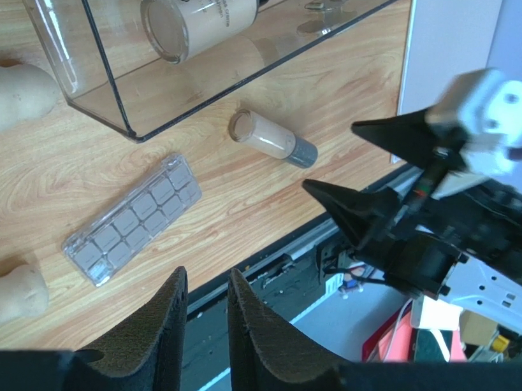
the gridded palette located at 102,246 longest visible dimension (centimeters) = 13
